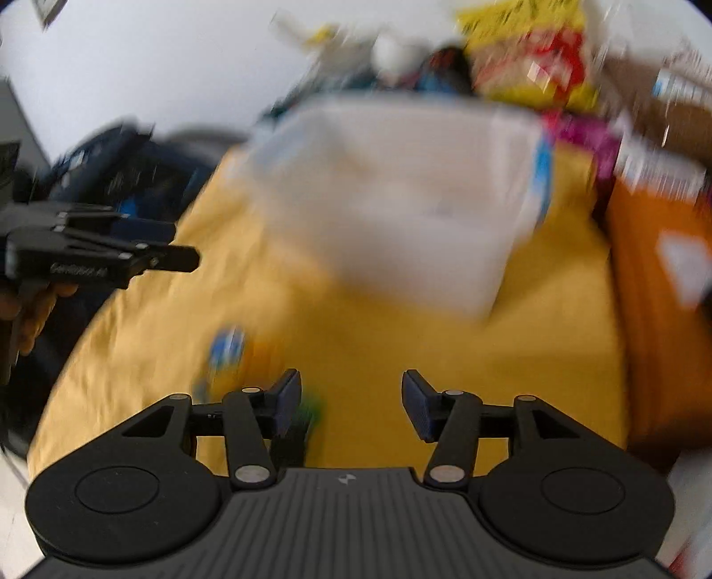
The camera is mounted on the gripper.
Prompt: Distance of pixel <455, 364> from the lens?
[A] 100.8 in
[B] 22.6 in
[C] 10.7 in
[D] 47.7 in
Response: C

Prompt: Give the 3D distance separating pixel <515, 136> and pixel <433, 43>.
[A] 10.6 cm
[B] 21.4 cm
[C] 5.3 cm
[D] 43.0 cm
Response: D

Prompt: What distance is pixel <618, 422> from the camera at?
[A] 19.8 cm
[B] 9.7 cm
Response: A

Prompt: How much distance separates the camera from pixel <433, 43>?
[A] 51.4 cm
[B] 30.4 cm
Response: A

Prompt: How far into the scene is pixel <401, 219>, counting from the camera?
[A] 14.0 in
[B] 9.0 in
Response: B

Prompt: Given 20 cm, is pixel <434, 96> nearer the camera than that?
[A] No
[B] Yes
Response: A

